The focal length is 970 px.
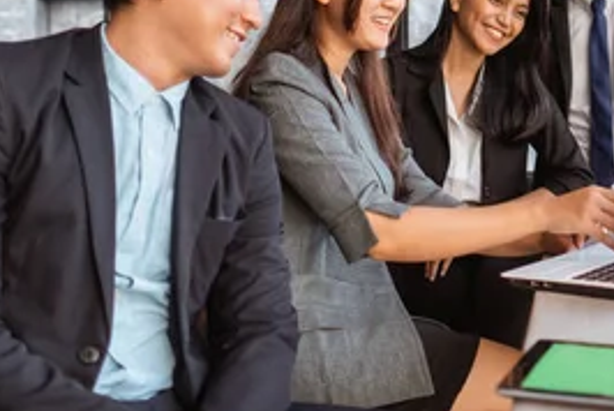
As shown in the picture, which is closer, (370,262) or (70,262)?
(70,262)

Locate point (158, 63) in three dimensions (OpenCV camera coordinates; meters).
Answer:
(-0.22, -0.21, 1.44)

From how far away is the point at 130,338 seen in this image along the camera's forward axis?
4.51 ft

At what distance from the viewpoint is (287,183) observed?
5.31ft

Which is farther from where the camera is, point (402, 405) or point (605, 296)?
point (402, 405)

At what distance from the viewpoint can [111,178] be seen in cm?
130

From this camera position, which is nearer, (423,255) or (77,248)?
(77,248)

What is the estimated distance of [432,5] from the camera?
156 inches

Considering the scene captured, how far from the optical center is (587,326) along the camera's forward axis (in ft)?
3.96

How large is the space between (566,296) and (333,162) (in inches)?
16.8

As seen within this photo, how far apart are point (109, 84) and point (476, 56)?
1226 mm

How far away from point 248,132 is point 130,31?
227 mm

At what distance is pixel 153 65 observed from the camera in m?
1.44

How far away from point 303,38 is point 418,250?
0.48 meters

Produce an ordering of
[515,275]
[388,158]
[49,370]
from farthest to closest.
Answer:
[388,158] → [515,275] → [49,370]

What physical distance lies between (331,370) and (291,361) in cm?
12

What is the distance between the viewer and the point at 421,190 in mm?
2032

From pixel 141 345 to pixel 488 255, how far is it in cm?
93

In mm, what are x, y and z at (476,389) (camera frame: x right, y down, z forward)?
(313, 337, 1779)

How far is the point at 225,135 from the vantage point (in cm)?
144

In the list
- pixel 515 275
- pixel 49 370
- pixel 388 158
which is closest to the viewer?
pixel 49 370

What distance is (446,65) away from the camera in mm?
2404

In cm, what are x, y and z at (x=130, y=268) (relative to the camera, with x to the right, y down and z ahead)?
(-24, 9, 137)
